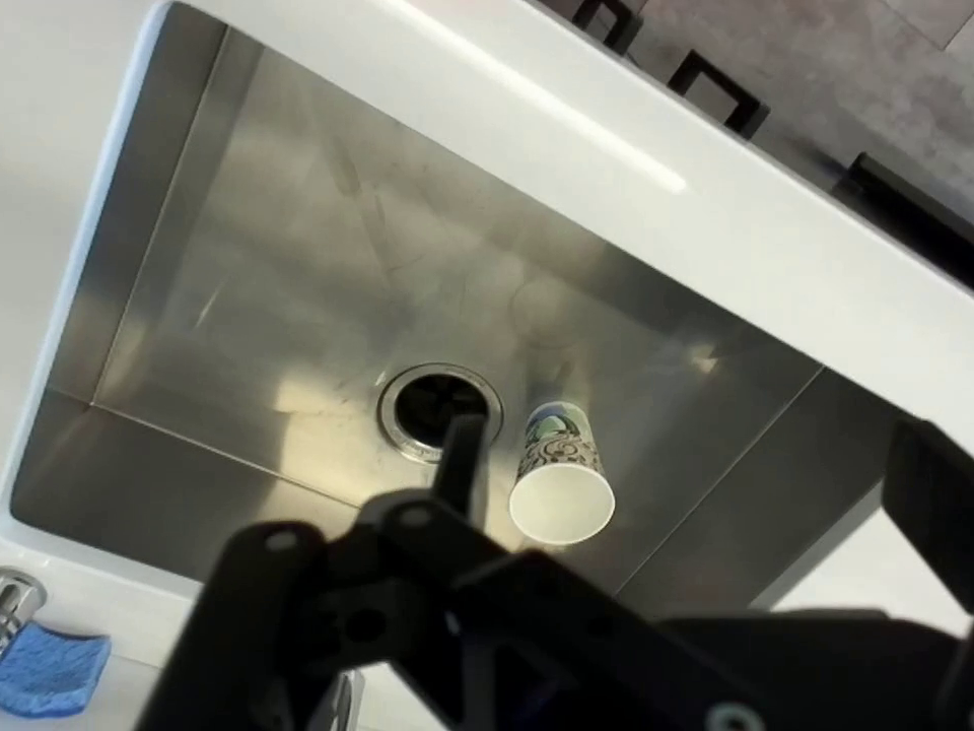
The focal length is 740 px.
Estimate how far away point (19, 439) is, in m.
0.504
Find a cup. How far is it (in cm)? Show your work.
Location: (560, 501)
Edges: (531, 416), (575, 542)
Span in the image = √((575 - 531)² + (542 - 416)²) = 133 px
True span ≈ 12.3 cm
Distance from the camera = focal length × true span / span in the image = 740 × 12.3 / 133 = 68.4 cm
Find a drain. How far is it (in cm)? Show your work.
Location: (438, 392)
Edges: (384, 431), (492, 387)
Span in the image = √((492 - 384)² + (431 - 387)²) = 117 px
True span ≈ 11.2 cm
Distance from the camera = focal length × true span / span in the image = 740 × 11.2 / 117 = 70.8 cm
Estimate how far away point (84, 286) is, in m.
0.499
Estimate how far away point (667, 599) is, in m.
0.769
